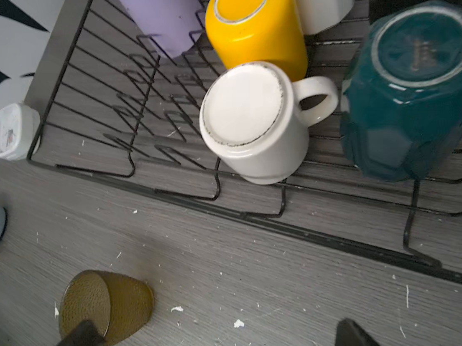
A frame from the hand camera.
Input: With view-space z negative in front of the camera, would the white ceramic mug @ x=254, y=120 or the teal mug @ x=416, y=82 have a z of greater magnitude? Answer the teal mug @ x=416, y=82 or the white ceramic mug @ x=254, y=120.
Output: the white ceramic mug
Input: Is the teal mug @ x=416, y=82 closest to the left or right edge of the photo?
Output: right
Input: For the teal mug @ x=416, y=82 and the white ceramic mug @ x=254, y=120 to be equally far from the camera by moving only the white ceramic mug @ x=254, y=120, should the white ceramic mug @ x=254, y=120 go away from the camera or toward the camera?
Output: toward the camera
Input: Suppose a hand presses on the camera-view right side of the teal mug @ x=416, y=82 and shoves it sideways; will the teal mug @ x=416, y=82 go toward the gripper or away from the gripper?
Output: toward the gripper
